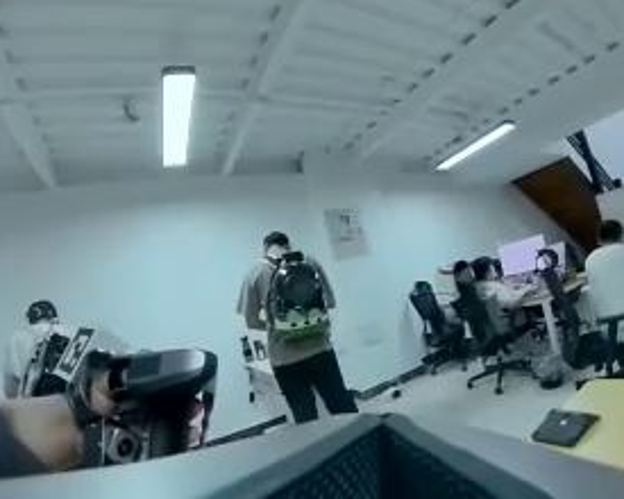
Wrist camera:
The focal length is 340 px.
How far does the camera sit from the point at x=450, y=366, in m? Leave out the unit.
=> 3.99
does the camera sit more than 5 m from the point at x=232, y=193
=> No
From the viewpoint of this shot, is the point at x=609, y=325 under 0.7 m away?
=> No
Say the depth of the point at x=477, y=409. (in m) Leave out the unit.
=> 2.52
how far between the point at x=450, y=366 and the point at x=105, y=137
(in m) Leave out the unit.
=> 4.58
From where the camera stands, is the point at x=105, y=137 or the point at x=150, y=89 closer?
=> point at x=150, y=89
